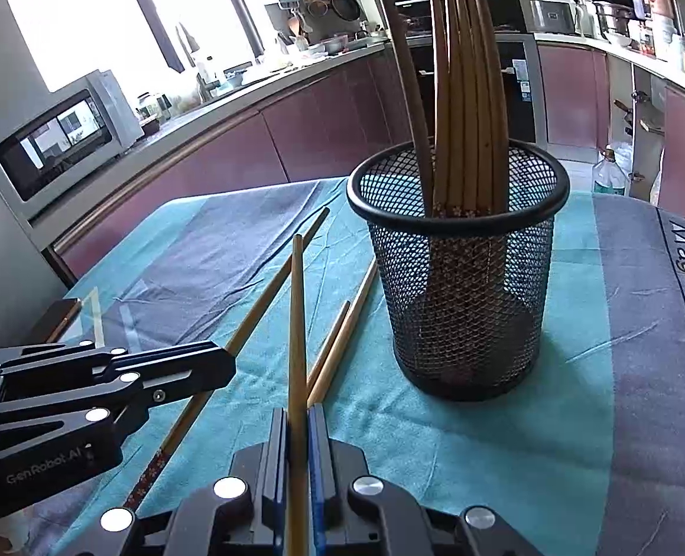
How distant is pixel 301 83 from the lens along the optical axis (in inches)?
46.85

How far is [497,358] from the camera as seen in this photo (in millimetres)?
143

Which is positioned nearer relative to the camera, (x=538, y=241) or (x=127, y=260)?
(x=538, y=241)

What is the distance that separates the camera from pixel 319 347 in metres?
0.20

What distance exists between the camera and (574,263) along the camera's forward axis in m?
0.21

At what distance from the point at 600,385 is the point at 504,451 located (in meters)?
0.06

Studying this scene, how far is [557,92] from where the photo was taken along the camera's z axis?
1657mm

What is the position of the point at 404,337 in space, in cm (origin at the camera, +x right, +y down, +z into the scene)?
(2.8, 2.6, 16.2)

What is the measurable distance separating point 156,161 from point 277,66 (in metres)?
1.32

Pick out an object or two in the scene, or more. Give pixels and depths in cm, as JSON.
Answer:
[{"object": "cup", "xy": [458, 275], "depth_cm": 12.0}, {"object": "microwave", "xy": [67, 139], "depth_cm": 63.5}]

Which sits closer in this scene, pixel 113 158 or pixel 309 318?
pixel 309 318

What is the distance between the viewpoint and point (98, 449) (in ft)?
0.24

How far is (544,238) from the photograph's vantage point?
0.11m

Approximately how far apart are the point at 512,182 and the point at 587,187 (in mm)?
1958

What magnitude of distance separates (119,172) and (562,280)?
748mm

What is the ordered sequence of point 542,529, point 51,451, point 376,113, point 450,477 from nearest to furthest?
point 51,451 → point 542,529 → point 450,477 → point 376,113

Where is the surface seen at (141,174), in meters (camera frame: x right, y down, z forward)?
(-0.415, -0.235, 0.667)

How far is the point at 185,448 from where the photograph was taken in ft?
0.55
